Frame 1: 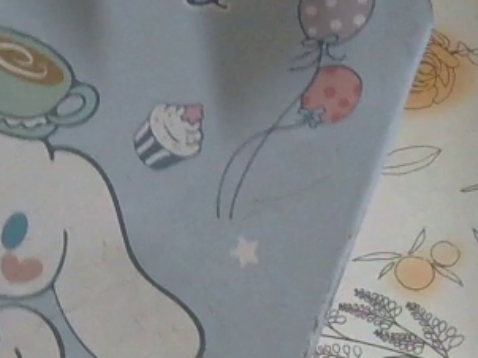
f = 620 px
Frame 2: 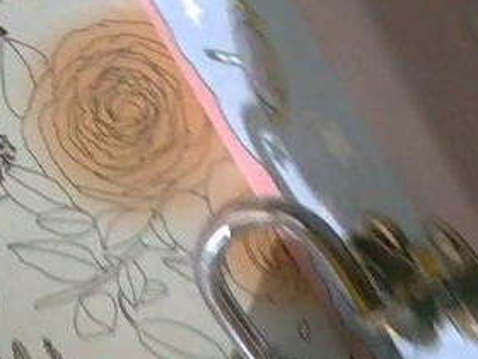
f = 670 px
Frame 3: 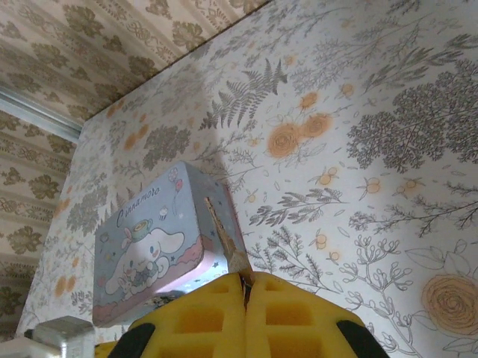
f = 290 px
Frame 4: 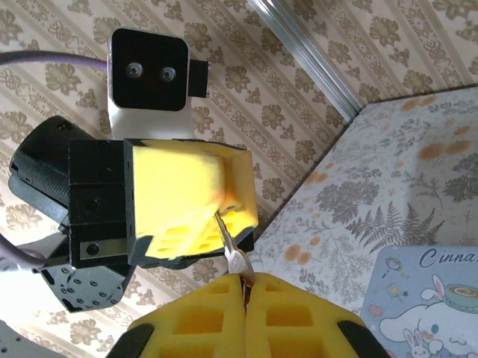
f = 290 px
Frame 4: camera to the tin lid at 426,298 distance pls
26.6 cm or so.
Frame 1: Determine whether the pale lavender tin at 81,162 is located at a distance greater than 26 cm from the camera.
Nope
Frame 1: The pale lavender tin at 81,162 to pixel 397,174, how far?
Around 11.8 cm.
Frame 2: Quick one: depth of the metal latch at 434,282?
Looks like 9.5 cm.
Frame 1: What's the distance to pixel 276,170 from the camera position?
Looks like 11.0 cm.
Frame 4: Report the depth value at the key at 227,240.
The depth is 10.0 cm.
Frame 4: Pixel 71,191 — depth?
Maybe 14.7 cm.
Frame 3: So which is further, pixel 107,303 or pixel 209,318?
Pixel 107,303 lies farther out.
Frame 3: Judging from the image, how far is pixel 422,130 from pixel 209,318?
It's about 25.8 cm.
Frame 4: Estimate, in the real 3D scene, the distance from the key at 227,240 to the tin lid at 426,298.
I'd say 25.8 cm.
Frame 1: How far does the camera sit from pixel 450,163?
Approximately 20.2 cm.
